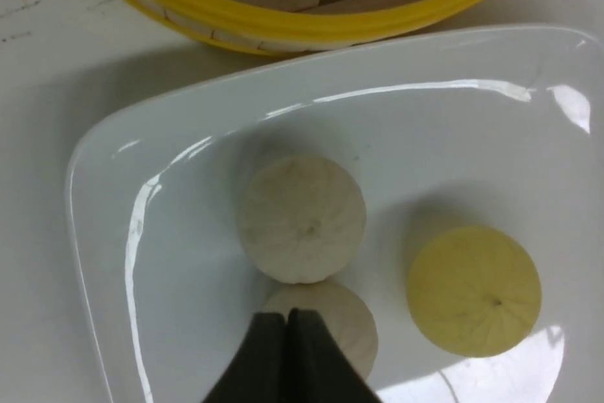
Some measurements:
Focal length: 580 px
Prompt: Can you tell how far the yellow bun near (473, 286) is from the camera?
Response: 227 millimetres

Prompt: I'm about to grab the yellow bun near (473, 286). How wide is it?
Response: 51 millimetres

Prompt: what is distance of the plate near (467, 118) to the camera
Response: 252 millimetres

